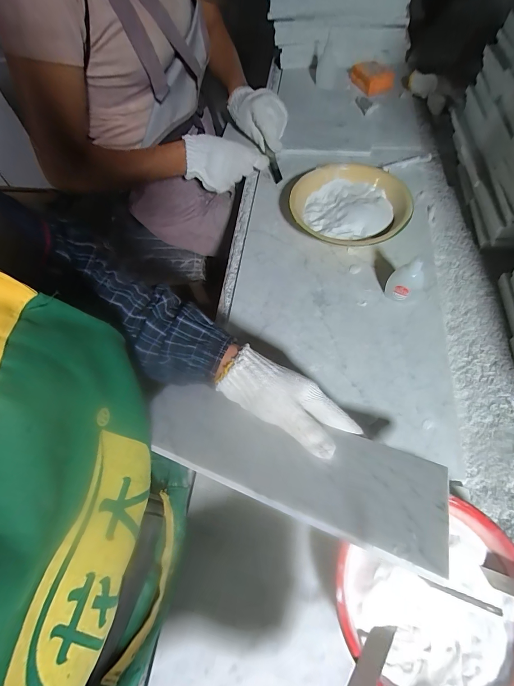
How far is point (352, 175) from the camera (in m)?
0.523
